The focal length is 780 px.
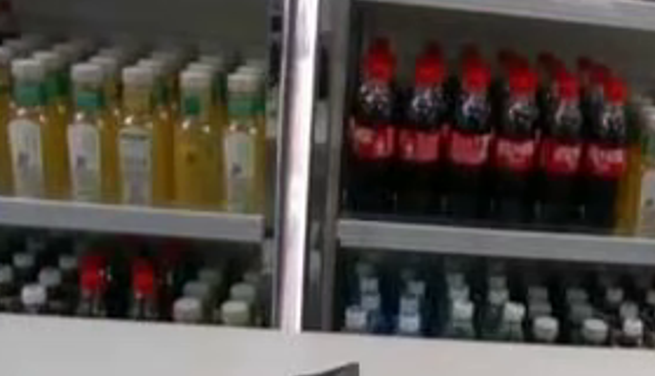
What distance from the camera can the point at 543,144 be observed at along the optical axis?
3.711 ft

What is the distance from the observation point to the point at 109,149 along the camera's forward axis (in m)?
1.199

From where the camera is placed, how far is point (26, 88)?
1194mm

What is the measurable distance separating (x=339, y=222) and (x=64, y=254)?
20.74 inches

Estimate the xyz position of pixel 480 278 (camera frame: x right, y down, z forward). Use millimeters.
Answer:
(265, 157, 1330)

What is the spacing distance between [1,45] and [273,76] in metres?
0.524

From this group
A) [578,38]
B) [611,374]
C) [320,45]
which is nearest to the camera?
[611,374]

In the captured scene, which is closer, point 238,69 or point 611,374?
point 611,374

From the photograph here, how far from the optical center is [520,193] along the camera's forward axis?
45.37 inches

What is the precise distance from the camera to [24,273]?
1.342m

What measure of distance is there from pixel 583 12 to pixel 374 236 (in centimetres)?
44.6

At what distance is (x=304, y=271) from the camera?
42.38 inches

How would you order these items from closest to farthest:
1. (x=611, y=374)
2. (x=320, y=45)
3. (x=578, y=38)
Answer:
(x=611, y=374) < (x=320, y=45) < (x=578, y=38)

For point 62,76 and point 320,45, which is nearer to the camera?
point 320,45

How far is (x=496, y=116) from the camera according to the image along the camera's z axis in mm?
1159

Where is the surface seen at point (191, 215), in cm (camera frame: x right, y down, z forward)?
(-18.6, 3.9, 117.5)

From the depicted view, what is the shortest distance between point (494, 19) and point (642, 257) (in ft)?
1.714

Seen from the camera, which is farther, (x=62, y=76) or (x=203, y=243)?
(x=203, y=243)

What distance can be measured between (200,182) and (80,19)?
464mm

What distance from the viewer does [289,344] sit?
63.1cm

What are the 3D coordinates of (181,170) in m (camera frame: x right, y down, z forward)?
(-0.201, -0.024, 1.194)

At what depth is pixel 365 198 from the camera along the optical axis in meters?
1.183

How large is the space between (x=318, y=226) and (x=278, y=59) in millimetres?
233
